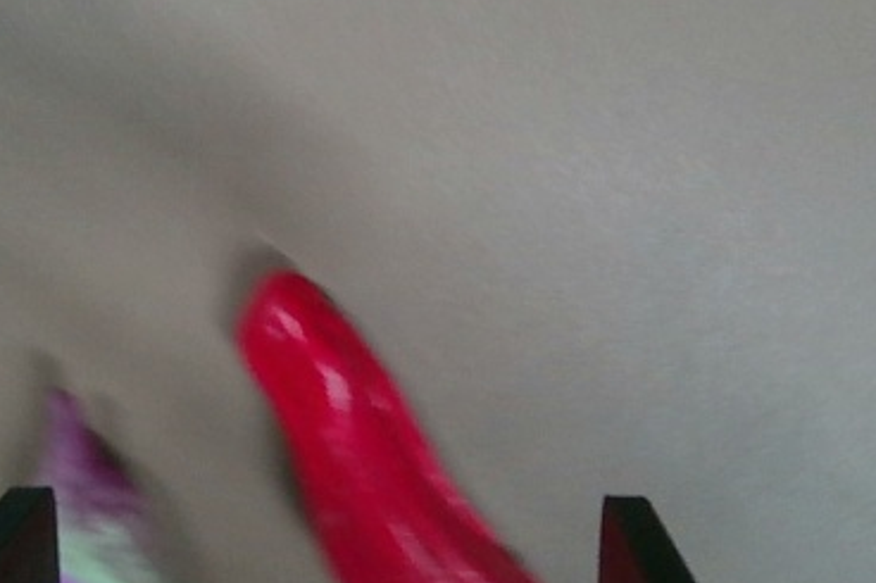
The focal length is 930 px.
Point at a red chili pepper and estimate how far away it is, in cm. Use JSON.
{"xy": [415, 558], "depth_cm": 23.8}
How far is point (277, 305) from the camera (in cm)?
23.8
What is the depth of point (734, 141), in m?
0.26
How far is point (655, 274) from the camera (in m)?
0.27
